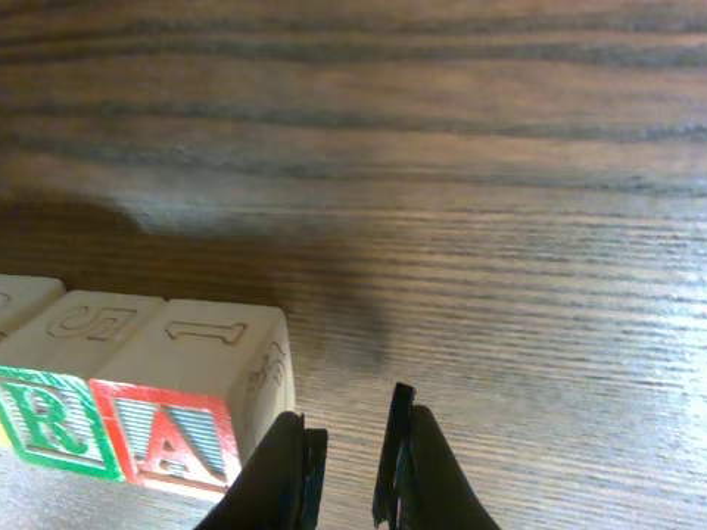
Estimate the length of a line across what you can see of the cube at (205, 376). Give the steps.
Real span ≈ 4.6 cm
Edges: (125, 476), (263, 306)
Span in pixels = √((263 − 125)² + (476 − 306)²) = 219 px
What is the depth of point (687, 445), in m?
0.097
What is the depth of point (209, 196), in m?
0.101
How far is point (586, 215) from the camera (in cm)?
8.3
